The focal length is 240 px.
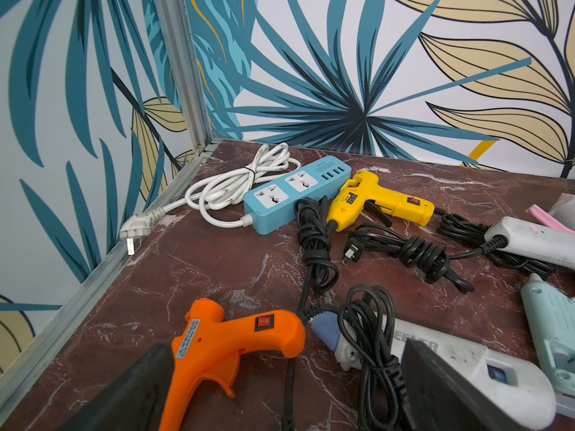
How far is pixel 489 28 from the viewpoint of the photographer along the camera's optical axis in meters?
0.32

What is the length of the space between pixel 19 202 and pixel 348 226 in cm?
34.9

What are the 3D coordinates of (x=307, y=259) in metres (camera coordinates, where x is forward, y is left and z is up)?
(0.249, -0.021, -0.042)

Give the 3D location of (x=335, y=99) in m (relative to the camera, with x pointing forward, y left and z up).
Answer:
(0.418, -0.083, 0.188)

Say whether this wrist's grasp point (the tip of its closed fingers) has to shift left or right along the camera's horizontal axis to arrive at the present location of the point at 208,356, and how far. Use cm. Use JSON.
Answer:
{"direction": "left", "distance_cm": 6.0}

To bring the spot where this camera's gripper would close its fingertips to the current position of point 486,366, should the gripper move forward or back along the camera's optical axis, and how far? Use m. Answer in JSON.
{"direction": "forward", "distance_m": 0.077}

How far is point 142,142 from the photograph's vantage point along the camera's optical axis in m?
0.37

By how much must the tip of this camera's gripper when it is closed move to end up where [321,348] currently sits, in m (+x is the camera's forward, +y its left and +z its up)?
(0.119, -0.030, -0.061)

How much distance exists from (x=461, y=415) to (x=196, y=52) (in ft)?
1.69

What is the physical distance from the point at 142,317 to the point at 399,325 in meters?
0.23

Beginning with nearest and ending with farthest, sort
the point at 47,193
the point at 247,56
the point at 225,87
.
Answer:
1. the point at 47,193
2. the point at 247,56
3. the point at 225,87

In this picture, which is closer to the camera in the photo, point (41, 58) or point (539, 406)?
point (539, 406)

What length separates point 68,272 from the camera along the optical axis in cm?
28.8

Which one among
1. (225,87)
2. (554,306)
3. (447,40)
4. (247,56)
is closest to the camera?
(554,306)

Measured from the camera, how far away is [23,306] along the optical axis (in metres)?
0.25

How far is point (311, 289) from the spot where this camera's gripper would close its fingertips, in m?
0.16

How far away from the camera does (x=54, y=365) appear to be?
0.20 meters

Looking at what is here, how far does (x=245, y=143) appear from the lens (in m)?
0.46

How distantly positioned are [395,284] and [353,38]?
13.11 inches

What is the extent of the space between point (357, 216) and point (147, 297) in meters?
0.25

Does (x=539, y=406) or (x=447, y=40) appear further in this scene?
(x=447, y=40)

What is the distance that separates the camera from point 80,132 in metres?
0.28

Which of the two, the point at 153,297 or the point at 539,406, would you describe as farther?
the point at 153,297

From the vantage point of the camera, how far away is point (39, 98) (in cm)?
23.5

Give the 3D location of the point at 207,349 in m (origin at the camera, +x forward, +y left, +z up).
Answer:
(0.185, 0.061, -0.096)

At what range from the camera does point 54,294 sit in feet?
0.90

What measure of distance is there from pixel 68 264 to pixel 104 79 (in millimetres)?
216
